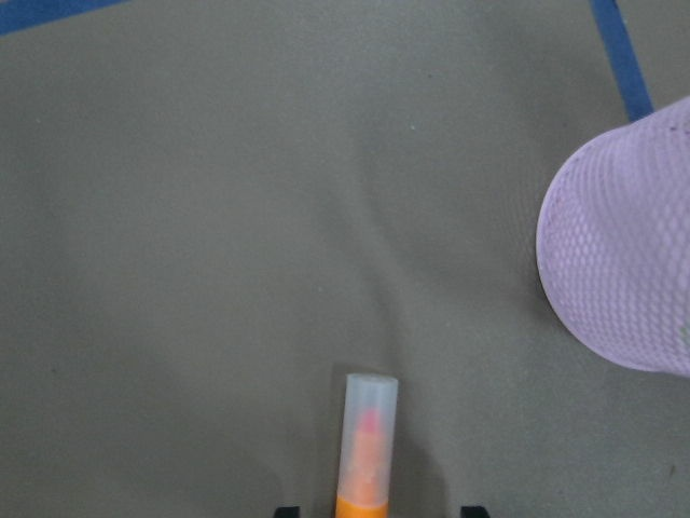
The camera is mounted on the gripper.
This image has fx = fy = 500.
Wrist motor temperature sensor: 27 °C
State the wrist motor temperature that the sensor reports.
27 °C
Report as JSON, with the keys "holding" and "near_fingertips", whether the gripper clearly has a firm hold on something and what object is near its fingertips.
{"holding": false, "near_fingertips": "marker or pen with a translucent cap and an orange part"}
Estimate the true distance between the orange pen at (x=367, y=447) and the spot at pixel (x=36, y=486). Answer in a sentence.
It comes to 10.2 centimetres.
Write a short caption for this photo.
Capped marker and purple mesh container on grey surface
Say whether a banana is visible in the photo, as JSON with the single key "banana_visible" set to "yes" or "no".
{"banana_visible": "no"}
